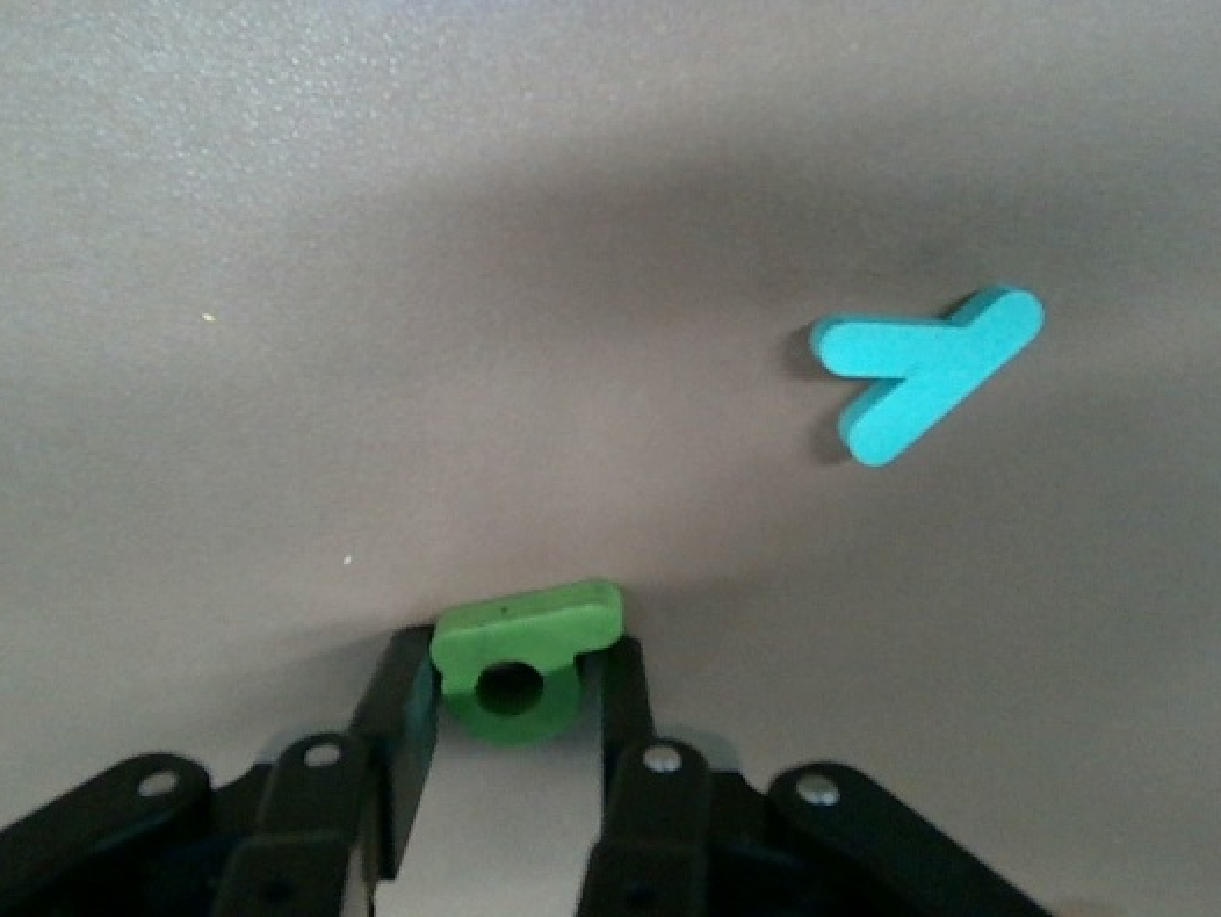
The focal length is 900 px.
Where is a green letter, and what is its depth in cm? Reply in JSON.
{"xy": [521, 655], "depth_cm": 14.7}
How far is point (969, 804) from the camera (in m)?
0.16
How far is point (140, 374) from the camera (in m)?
0.15
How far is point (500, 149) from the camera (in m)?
0.14
